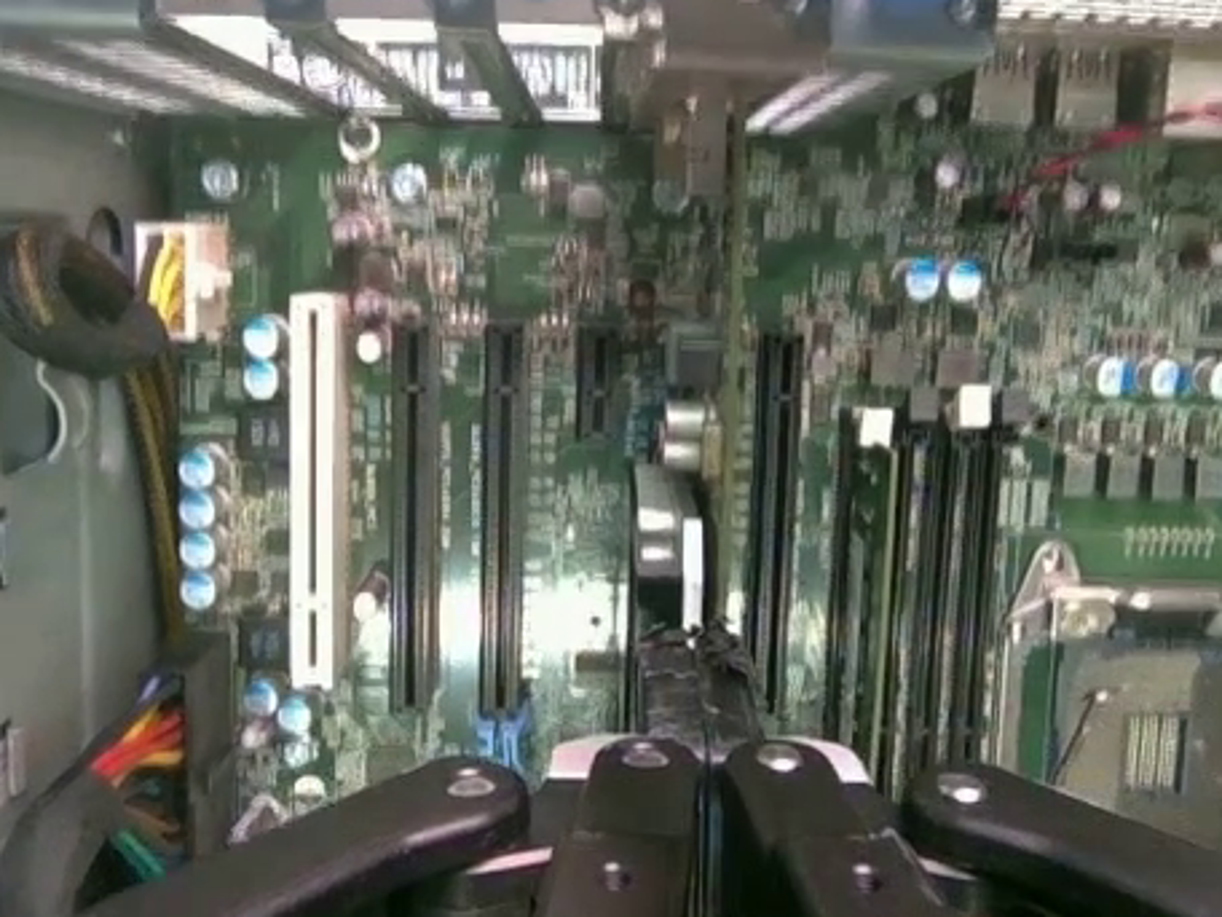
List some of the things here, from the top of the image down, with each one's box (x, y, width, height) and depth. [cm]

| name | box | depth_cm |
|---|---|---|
| silver round metal part | [338, 115, 43, 51] | 23.2 |
| silver round metal part | [198, 158, 43, 43] | 23.2 |
| white expansion slot | [287, 292, 61, 397] | 22.5 |
| black memory slot | [480, 322, 48, 394] | 23.9 |
| black memory slot | [389, 327, 50, 384] | 23.8 |
| black memory slot | [745, 335, 59, 378] | 23.3 |
| black memory slot | [823, 410, 37, 333] | 24.4 |
| silver round metal part | [622, 740, 45, 30] | 11.3 |
| silver round metal part | [756, 743, 45, 32] | 11.3 |
| silver round metal part | [938, 772, 48, 32] | 10.1 |

